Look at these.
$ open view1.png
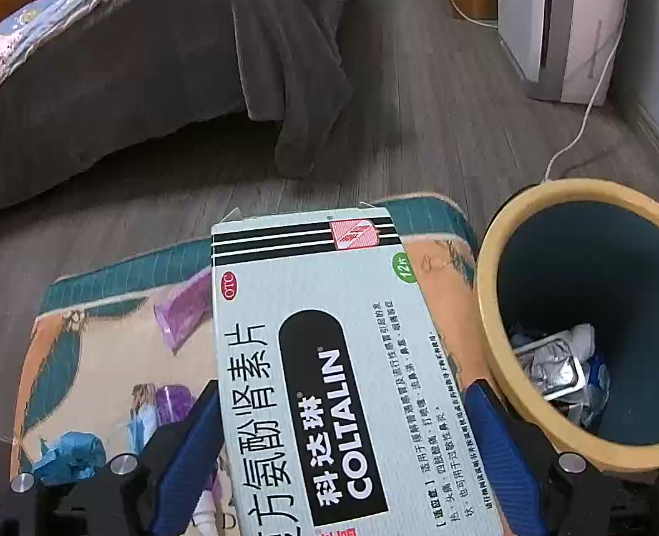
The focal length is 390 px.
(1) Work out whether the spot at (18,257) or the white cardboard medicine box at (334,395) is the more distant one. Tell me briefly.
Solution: The more distant is the spot at (18,257).
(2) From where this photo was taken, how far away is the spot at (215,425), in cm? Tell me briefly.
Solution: The camera is 9.7 cm from the spot at (215,425).
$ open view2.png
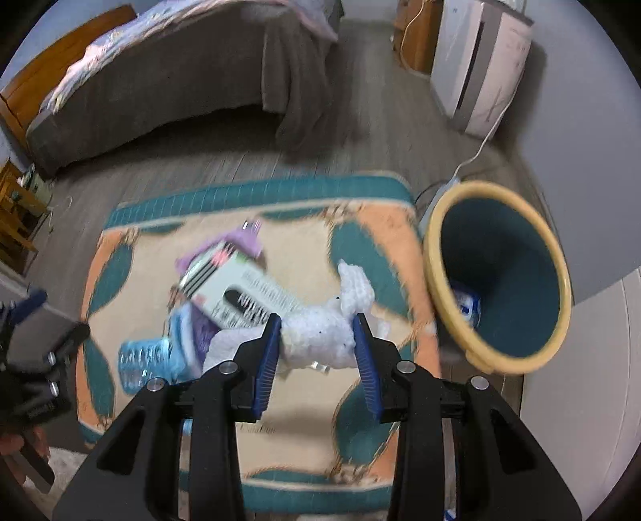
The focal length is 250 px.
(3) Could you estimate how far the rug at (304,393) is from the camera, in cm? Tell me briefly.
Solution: It's about 21.9 cm away.
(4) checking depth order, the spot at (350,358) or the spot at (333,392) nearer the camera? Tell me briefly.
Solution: The spot at (350,358).
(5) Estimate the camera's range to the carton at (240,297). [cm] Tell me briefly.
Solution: Roughly 23.1 cm.
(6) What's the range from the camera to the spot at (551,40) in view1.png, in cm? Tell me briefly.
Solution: I'd say 67.0 cm.
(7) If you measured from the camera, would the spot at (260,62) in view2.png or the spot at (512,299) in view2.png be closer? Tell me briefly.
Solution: The spot at (512,299) in view2.png is closer to the camera.
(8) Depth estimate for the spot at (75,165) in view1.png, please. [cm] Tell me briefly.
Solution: About 87.9 cm.
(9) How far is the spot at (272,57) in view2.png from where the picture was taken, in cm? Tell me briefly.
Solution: Roughly 44.0 cm from the viewpoint.
